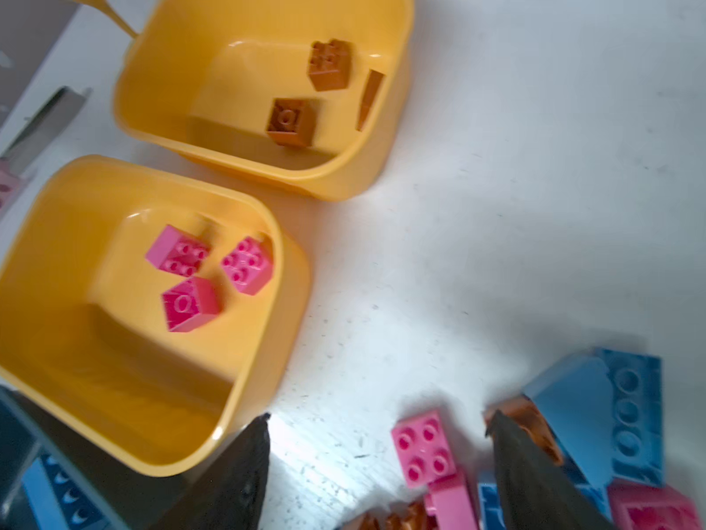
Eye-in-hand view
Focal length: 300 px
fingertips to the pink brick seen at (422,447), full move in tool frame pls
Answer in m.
Shift 0.025 m to the right, 0.087 m down and 0.053 m forward.
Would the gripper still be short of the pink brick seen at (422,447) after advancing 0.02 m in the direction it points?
yep
